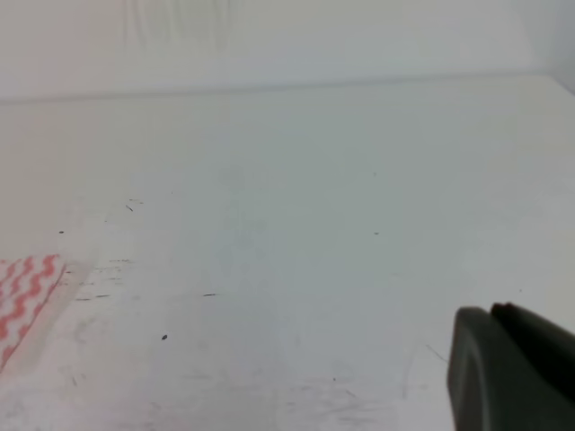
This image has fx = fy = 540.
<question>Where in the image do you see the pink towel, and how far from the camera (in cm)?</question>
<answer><22, 291>, 38 cm</answer>
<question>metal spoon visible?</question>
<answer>no</answer>
